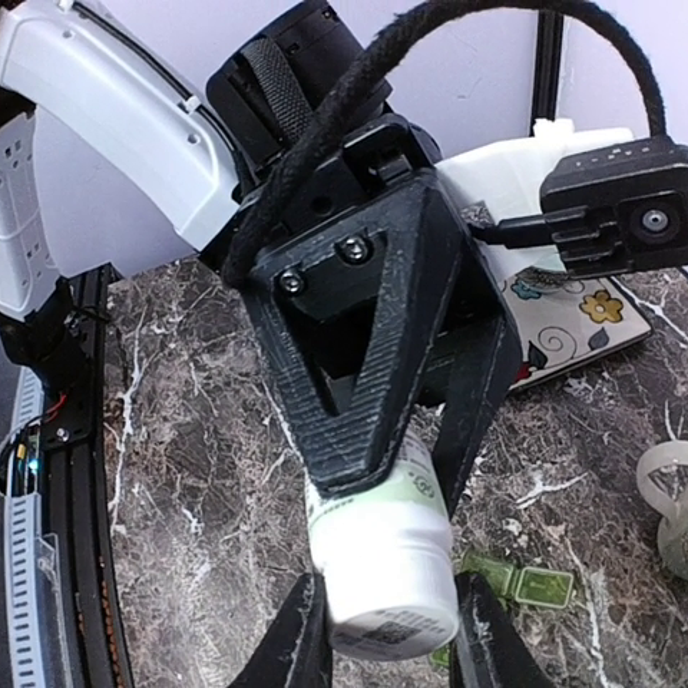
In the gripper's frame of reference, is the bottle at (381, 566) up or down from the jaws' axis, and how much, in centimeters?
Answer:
up: 1.6 cm
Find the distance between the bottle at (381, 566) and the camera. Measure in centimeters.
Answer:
8.3 cm
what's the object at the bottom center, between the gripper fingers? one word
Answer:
bottle
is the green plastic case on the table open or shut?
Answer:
looks open
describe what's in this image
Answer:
Two black robot grippers meet at a white bottle with a pale green label above a dark marbled tabletop, with a white robot arm at left and a flower-patterned item at right.
